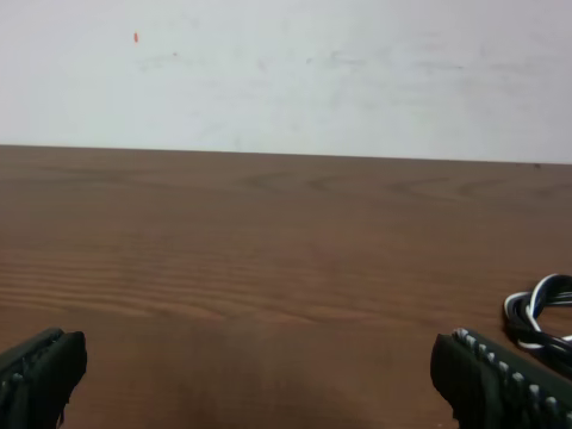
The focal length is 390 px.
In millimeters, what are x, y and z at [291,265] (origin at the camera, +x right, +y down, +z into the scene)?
(5, 50, 384)

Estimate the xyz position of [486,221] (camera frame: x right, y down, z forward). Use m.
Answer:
(0.238, 0.008, 0.476)

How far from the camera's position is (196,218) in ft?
1.468

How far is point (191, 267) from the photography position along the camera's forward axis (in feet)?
1.220

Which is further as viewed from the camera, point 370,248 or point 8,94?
point 8,94

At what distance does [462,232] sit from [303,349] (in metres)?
0.254

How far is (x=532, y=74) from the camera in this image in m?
0.565

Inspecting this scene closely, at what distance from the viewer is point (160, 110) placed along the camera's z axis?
0.576 meters

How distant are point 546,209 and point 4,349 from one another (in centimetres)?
60.0

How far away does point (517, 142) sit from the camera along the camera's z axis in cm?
61.6

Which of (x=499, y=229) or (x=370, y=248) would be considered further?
(x=499, y=229)

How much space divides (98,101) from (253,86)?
23.6 centimetres

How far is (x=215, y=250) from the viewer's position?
39.8 centimetres

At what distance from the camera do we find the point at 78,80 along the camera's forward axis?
55.0 centimetres

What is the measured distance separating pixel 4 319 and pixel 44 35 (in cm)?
41.6

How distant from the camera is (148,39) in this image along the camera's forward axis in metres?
0.526

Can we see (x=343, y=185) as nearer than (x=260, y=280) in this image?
No

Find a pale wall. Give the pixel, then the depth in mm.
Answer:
[271,72], 553 mm
